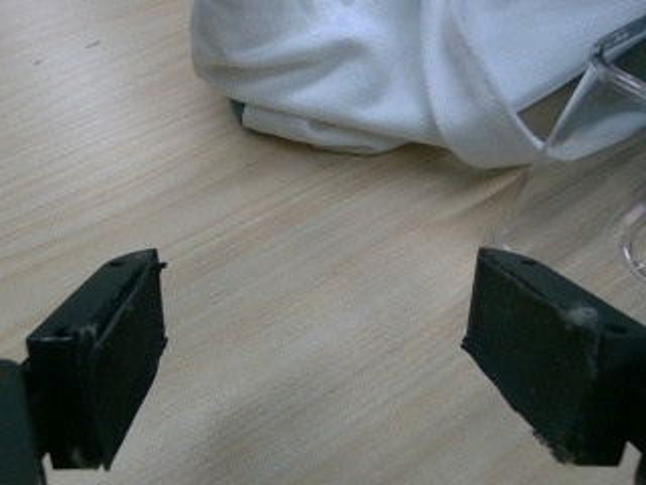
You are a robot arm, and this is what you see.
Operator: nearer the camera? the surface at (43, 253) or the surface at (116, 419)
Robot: It looks like the surface at (116, 419) is nearer.
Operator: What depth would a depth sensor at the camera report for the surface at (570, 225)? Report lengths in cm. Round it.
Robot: 17cm from the camera.
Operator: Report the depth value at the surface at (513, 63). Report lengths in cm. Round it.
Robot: The camera is 18cm from the surface at (513, 63).
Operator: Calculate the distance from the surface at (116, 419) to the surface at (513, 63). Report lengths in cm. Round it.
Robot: Looks like 18cm.
